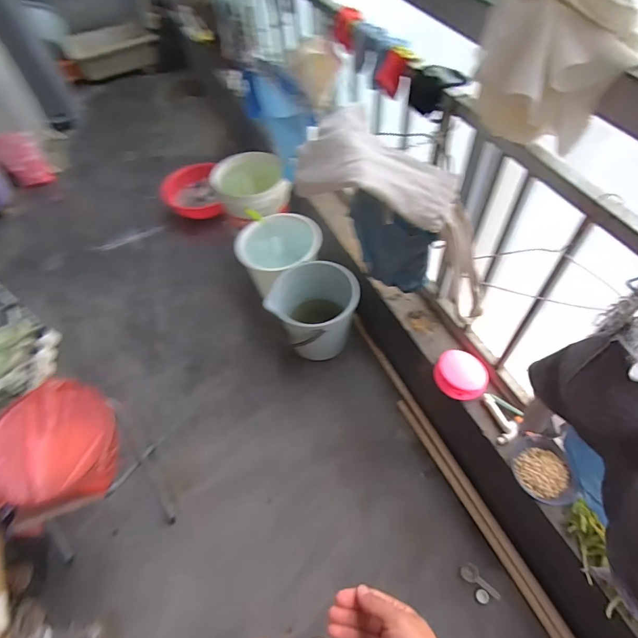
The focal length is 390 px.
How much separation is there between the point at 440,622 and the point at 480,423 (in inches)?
21.09

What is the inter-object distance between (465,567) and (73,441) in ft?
3.522

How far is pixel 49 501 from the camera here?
866mm

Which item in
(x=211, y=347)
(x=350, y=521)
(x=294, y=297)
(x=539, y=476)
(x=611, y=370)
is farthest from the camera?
(x=211, y=347)

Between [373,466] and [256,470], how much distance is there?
0.373m

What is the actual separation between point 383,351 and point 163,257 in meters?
1.172

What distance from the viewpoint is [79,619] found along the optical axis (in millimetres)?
1014

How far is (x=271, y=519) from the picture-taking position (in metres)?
1.143

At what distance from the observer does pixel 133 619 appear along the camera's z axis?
1020 mm

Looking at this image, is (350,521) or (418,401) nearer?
(350,521)

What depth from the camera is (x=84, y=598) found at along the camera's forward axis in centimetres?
104.8

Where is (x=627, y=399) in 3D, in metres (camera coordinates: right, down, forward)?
(0.304, 0.080, 0.376)

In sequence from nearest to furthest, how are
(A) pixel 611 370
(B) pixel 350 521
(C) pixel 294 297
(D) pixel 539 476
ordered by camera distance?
(A) pixel 611 370
(D) pixel 539 476
(B) pixel 350 521
(C) pixel 294 297

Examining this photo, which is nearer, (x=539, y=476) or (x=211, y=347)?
(x=539, y=476)

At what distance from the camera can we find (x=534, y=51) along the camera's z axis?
0.531 metres

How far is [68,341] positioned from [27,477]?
0.800 meters

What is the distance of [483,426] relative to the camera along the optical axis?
1.034 m

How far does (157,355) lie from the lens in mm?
1541

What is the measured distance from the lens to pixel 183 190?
1959mm

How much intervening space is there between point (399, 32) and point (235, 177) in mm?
759

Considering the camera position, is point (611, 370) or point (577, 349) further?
point (577, 349)

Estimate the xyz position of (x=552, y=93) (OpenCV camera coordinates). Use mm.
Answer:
(309, -295, 536)

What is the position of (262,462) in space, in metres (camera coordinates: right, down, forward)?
(-0.180, 0.465, 1.232)
